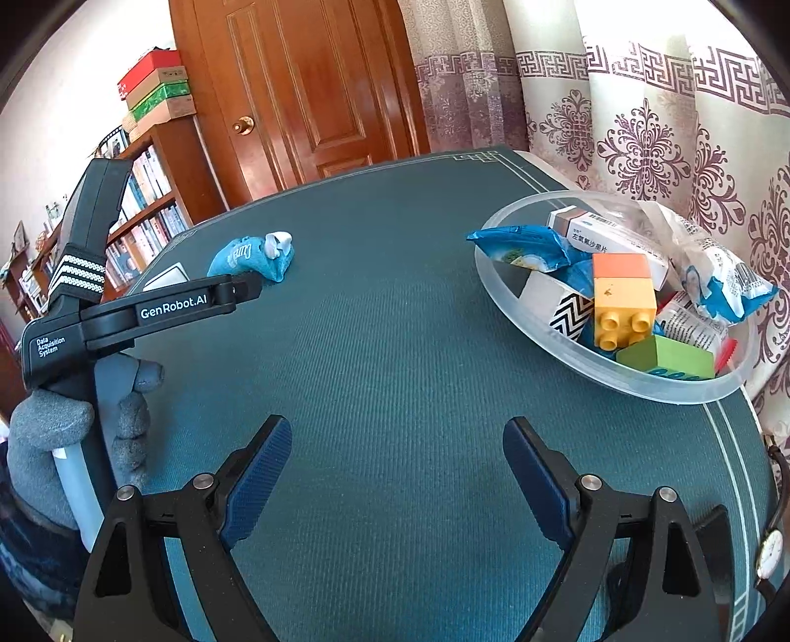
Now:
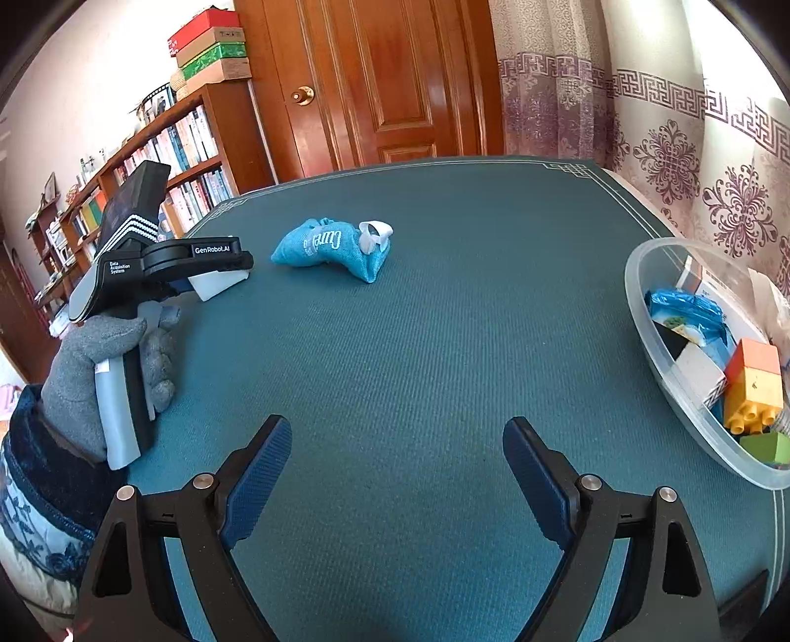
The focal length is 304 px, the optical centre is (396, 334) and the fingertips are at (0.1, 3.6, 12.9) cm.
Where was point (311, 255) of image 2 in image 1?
[233, 267]
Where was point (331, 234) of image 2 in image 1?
[245, 247]
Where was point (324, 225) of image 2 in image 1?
[243, 241]
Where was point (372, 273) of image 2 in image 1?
[279, 274]
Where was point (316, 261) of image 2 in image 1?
[239, 272]
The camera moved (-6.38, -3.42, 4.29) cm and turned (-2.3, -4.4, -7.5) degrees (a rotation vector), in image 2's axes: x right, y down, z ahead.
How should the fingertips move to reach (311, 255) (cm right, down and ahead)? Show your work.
Match in image 1: (233, 267)
Lens distortion: too large to triangulate
Depth by eye ≈ 24.4 cm
Right of the camera ≈ -7.2 cm
Down from the camera ≈ -6.7 cm
From the fingertips = (right, down, depth) − fingertips = (-7.2, -6.7, 24.4) − (0.1, 3.6, 12.9) = (-7.3, -10.3, 11.5) cm
Would closing now pinch that exact spot? no
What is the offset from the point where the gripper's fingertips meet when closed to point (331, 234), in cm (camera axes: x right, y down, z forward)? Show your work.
Match in image 1: (245, 247)
Lens distortion: too large to triangulate
Depth by eye ≈ 22.7 cm
Right of the camera ≈ -5.1 cm
Down from the camera ≈ -7.9 cm
From the fingertips = (right, down, depth) − fingertips = (-5.1, -7.9, 22.7) − (0.1, 3.6, 12.9) = (-5.2, -11.5, 9.8) cm
Would closing now pinch that exact spot? no
